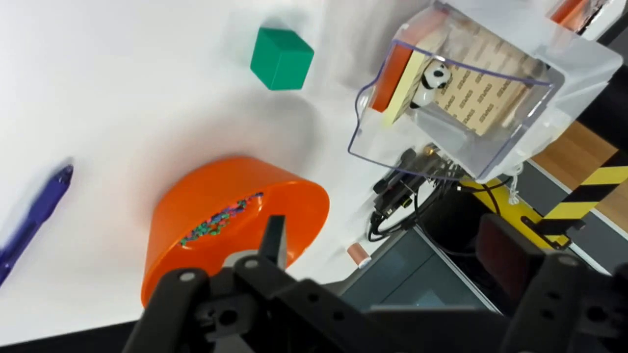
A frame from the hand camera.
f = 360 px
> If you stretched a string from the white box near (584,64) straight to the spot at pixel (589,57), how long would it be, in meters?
0.025
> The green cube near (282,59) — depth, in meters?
0.232
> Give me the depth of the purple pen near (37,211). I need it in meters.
0.226
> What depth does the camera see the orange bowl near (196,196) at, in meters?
0.266
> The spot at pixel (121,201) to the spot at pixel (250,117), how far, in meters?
0.119
